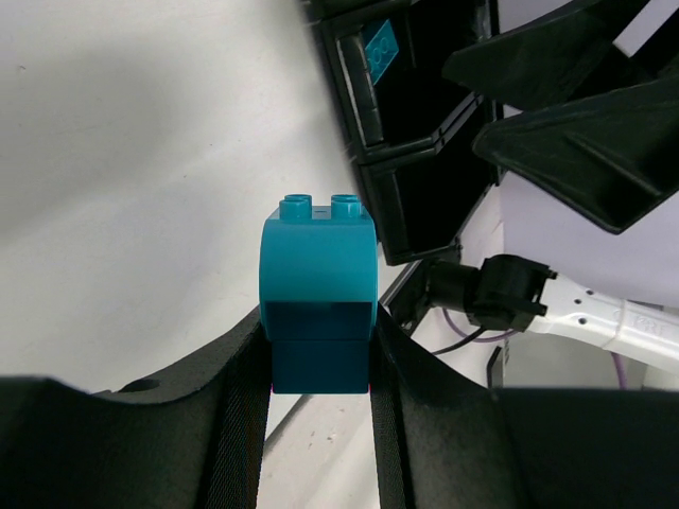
A string stretched from the spot at (441, 373) to the spot at (53, 243) would measure 21.2 cm.
The direct distance between the spot at (101, 53) and the spot at (508, 354) works out to 111.2 cm.
The distance separating the spot at (268, 202) and the spot at (88, 71) is roughly 14.6 cm.
The spot at (268, 202) lies at roughly 32.5 cm from the camera.
As far as I can tell, the spot at (53, 243) is 21.0 cm from the camera.
Of the spot at (88, 71) and the spot at (323, 284), the one with the larger depth is the spot at (88, 71).
